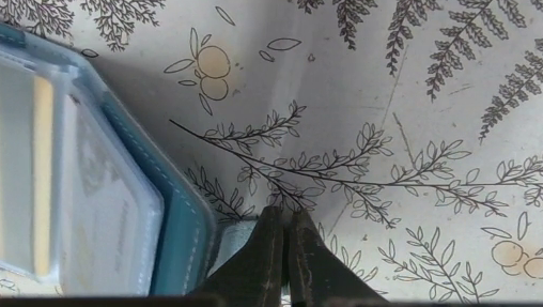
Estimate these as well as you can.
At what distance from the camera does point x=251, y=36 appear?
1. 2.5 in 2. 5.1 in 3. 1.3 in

2

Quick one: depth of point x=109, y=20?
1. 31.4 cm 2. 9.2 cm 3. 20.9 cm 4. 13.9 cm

4

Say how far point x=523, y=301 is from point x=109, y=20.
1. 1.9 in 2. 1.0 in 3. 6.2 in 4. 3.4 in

3

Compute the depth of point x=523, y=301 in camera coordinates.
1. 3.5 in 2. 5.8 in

2

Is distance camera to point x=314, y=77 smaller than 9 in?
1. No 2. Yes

2

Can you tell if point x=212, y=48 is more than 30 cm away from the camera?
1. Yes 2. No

2

